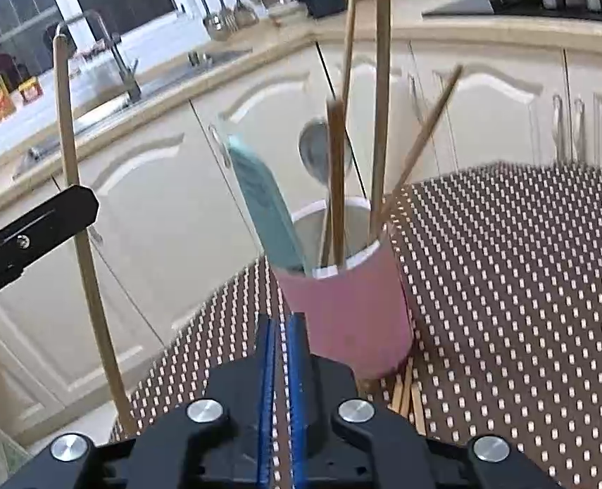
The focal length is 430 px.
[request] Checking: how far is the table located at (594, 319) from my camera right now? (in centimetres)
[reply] Estimated at 26.4 cm.
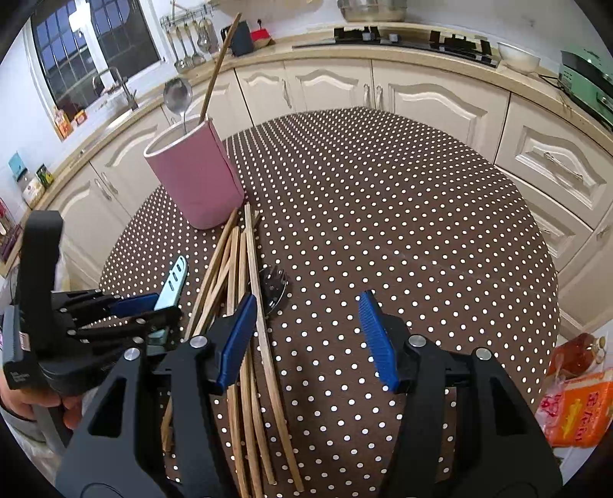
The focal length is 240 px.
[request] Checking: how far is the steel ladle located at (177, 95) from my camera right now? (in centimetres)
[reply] Estimated at 20.2 cm.
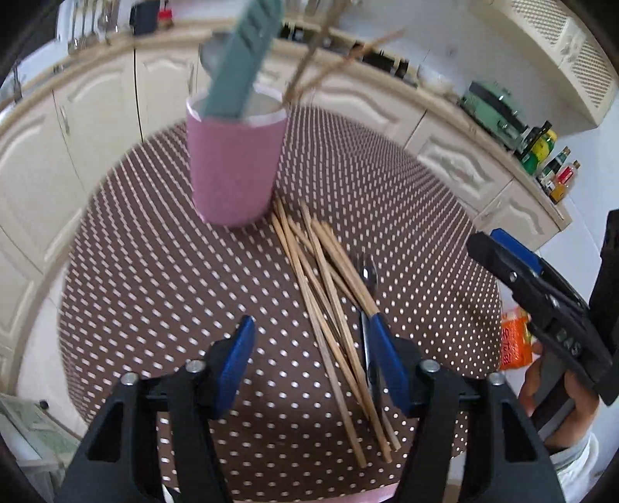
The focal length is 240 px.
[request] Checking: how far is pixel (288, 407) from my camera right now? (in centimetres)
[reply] Estimated at 14.6 cm.
